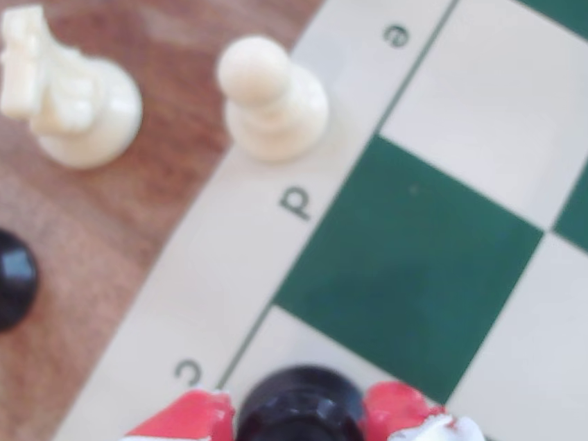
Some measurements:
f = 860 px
[request] Please tell me the depth of the spot at (x=398, y=353) as seen from the camera. In millimeters, please.
[reply] 147 millimetres
[request] From where this photo was taken, how far away is the spot at (x=480, y=226) (millimeters)?
[reply] 149 millimetres
[request] Please determine how far apart the spot at (x=141, y=40) and the spot at (x=472, y=351) are. In millimeters, please.
[reply] 86 millimetres
